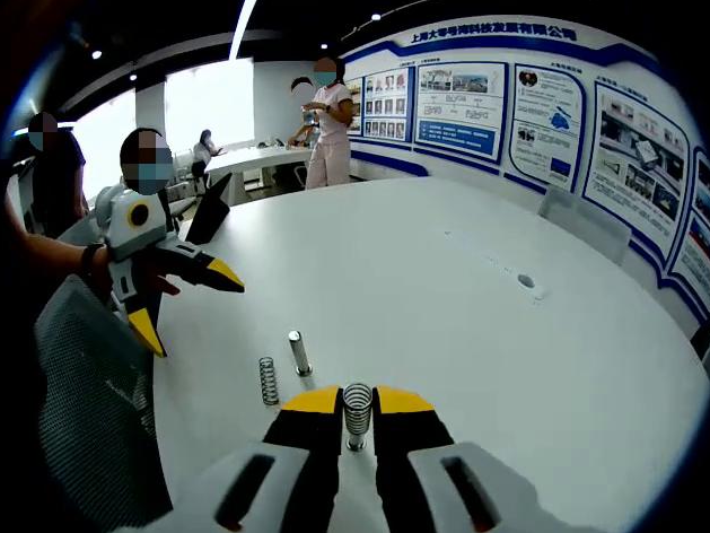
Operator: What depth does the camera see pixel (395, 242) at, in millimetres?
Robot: The depth is 469 millimetres.
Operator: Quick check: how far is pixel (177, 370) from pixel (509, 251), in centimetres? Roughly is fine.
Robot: My estimate is 64 centimetres.
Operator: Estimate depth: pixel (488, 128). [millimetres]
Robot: Somewhere near 1721 millimetres.
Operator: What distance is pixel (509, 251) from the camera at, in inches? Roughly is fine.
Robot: Approximately 18 inches.
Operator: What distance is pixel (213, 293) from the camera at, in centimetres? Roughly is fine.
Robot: Maybe 33 centimetres.
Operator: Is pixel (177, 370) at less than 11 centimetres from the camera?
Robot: No
